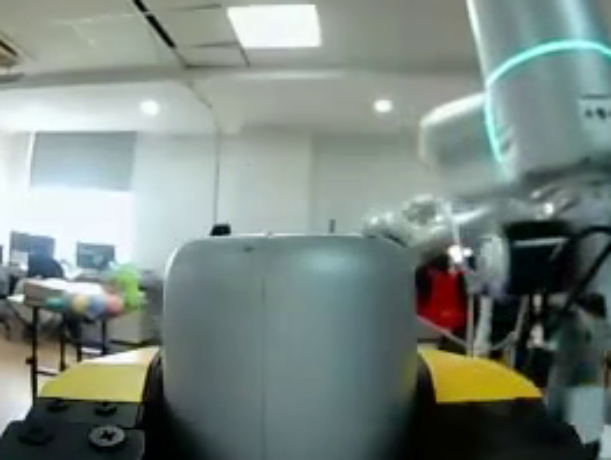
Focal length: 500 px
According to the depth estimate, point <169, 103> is 457 cm from the camera.
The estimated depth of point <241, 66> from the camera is 394 cm.
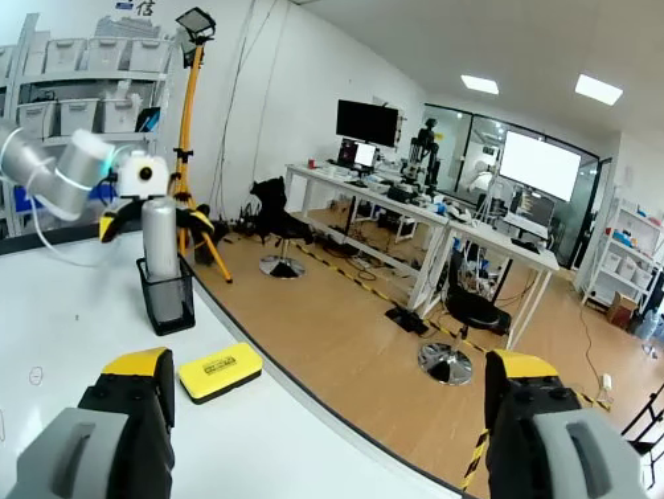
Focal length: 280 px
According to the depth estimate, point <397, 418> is 114 cm from the camera.
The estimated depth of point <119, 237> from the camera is 57 cm.
